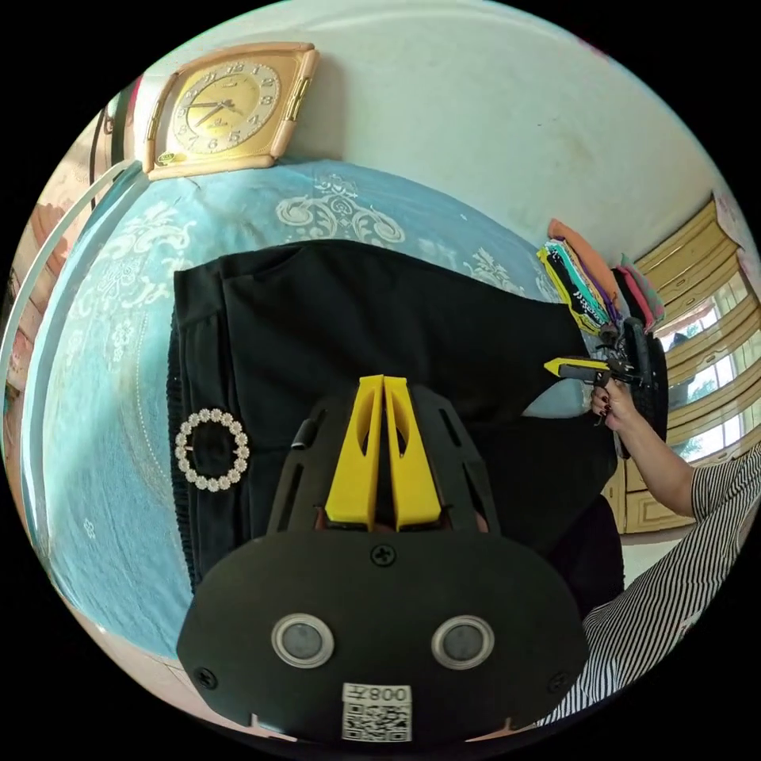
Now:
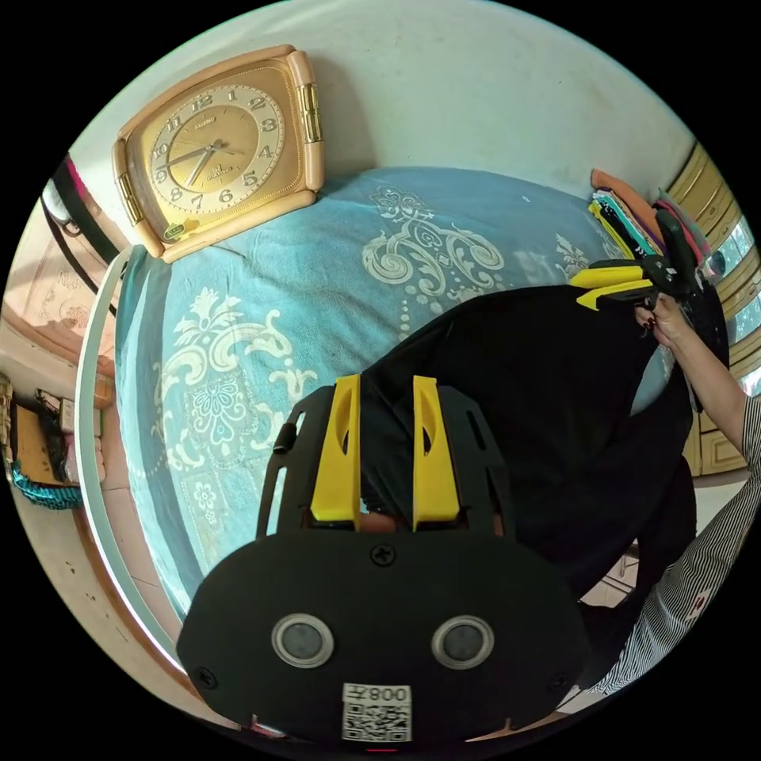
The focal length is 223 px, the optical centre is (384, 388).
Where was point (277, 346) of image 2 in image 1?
[181, 242]
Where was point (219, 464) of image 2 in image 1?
[96, 316]
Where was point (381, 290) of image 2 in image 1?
[276, 225]
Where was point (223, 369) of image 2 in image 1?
[138, 251]
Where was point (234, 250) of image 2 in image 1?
[196, 182]
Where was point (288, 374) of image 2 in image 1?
[175, 260]
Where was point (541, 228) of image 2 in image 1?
[465, 238]
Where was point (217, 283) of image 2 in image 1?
[171, 199]
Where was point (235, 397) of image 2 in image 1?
[134, 270]
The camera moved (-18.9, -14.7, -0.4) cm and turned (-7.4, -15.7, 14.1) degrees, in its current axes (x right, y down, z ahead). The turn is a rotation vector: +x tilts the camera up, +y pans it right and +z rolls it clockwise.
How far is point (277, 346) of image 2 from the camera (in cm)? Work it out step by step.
In image 1: (181, 242)
Lens distortion: too large to triangulate
Estimated depth ≈ 32.2 cm
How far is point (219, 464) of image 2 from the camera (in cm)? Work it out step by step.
In image 1: (96, 316)
Lens distortion: too large to triangulate
Estimated depth ≈ 27.2 cm
